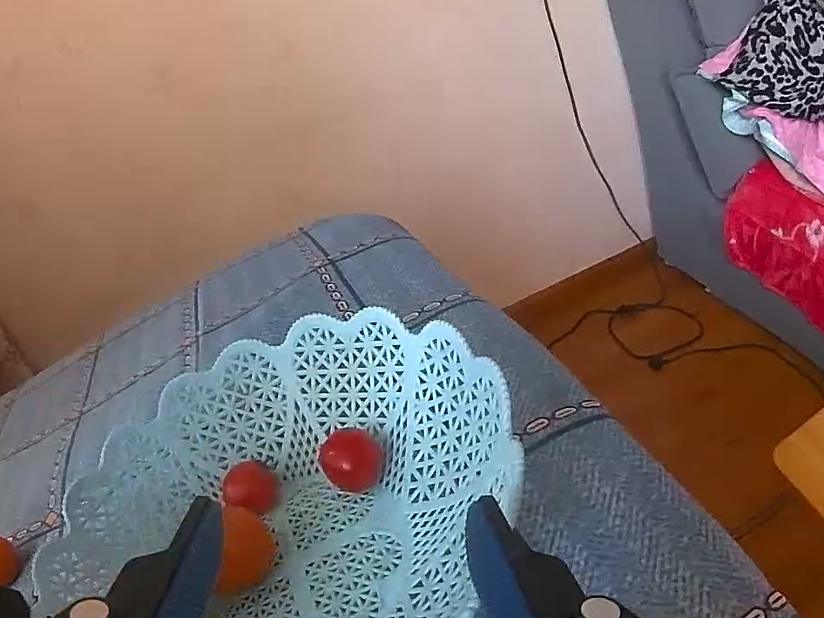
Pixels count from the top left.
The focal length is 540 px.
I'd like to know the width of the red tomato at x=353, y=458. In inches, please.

1.1 inches

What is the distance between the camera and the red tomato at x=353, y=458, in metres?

0.229 metres

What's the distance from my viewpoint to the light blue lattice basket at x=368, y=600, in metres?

0.195 metres

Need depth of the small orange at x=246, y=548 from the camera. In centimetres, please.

20.4 centimetres

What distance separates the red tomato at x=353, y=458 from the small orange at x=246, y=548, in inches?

2.3 inches

